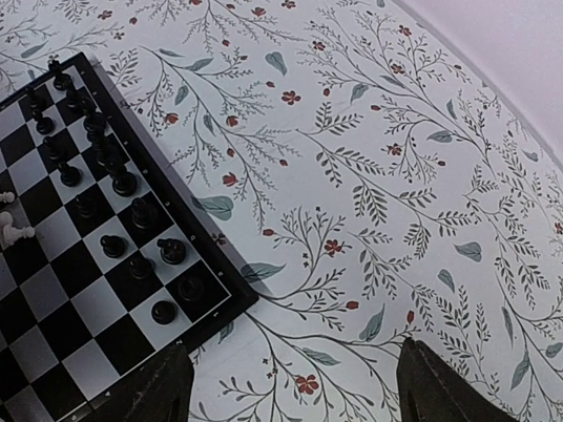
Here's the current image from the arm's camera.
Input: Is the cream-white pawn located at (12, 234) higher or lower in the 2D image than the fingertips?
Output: Higher
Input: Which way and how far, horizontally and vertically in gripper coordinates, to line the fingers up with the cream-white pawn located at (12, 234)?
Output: Left 19.9 centimeters, down 3.4 centimeters
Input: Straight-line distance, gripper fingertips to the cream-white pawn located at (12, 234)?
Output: Around 22.8 centimeters
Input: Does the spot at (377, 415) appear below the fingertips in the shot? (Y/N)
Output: Y
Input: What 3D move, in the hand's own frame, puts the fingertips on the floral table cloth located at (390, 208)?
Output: Right 8.5 centimeters, down 5.9 centimeters, forward 19.3 centimeters
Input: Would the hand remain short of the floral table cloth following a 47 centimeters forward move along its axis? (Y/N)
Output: N
